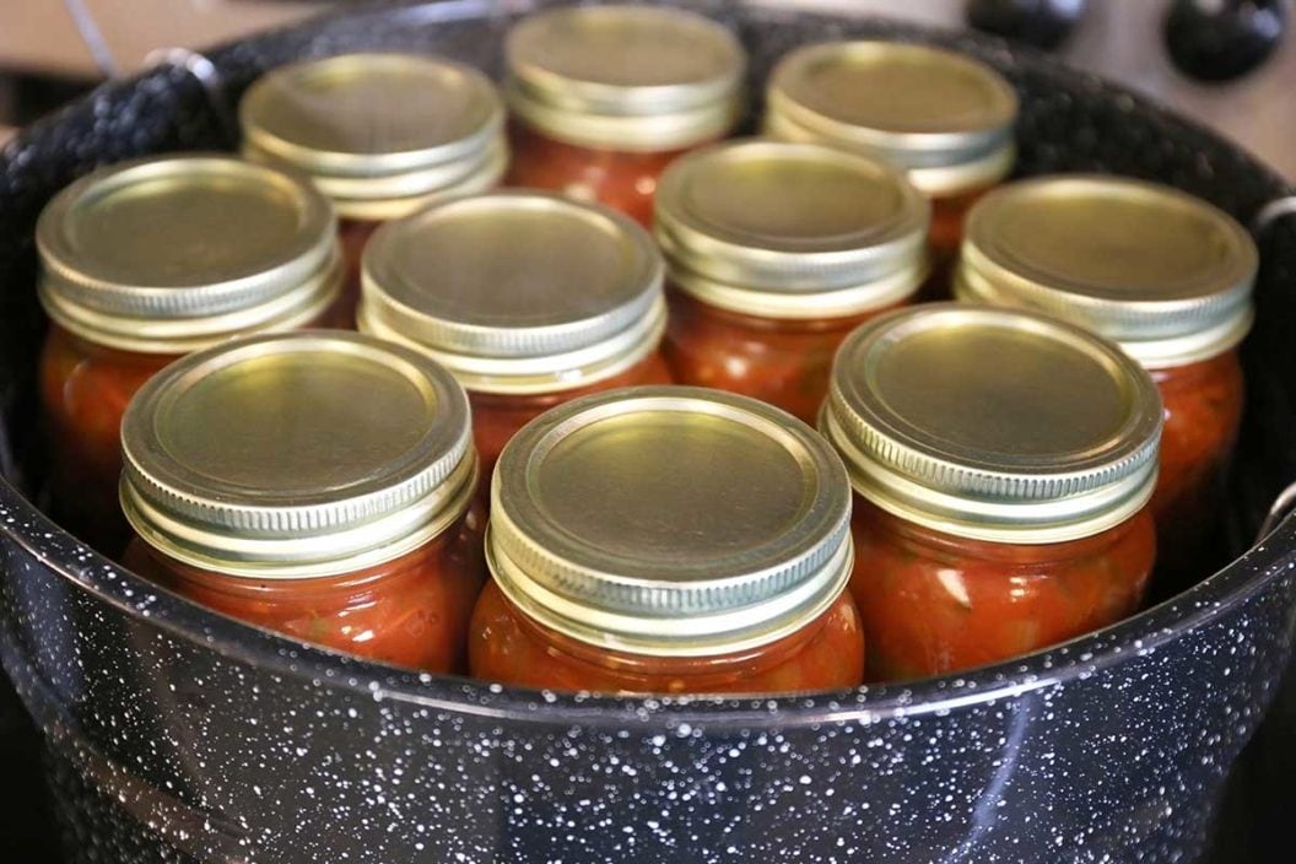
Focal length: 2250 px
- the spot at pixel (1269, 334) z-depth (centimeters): 55.3
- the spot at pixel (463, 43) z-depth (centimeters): 65.3
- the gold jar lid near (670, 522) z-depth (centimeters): 45.2
